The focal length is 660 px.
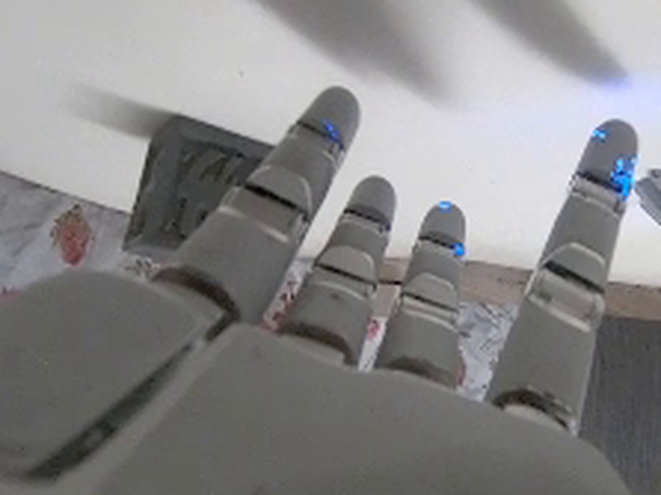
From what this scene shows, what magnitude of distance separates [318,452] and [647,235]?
30.7 centimetres

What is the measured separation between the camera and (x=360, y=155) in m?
0.295

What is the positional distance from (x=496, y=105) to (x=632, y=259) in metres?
0.220

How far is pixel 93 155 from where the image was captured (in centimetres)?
39.3

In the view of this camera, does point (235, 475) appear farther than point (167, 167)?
No

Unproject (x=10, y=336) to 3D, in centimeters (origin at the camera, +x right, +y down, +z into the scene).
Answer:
(-3.0, 0.8, 7.3)

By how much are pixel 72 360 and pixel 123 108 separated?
0.242 m

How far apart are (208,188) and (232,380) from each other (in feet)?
0.762

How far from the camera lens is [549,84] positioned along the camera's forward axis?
18.4 centimetres

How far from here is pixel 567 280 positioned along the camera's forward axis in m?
0.107

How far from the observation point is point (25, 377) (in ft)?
0.227

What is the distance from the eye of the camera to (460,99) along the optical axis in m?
0.210

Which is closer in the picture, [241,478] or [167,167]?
[241,478]

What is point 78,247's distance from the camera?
0.664 metres

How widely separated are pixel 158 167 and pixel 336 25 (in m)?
0.138

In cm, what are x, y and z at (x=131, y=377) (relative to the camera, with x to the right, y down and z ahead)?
(-1.8, 1.2, 7.1)

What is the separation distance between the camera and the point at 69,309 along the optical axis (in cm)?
7.7

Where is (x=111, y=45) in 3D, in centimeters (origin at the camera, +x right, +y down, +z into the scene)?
(-6.9, -6.1, 23.6)

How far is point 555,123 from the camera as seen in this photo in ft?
0.691

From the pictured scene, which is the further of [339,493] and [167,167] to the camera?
[167,167]

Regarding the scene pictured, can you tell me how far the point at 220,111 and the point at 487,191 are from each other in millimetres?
121
